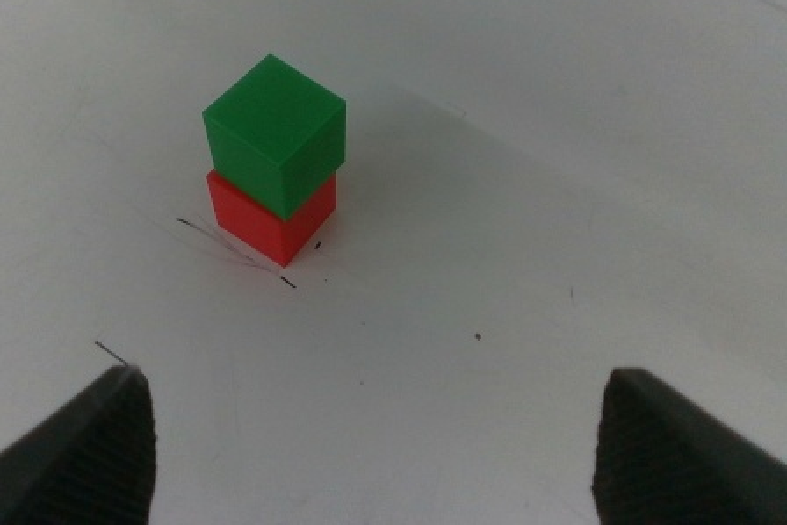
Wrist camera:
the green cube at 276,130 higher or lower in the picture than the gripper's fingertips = Higher.
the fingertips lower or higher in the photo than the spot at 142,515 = Higher.
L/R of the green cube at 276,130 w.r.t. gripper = Left.
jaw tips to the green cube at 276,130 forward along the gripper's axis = 0.259 m.
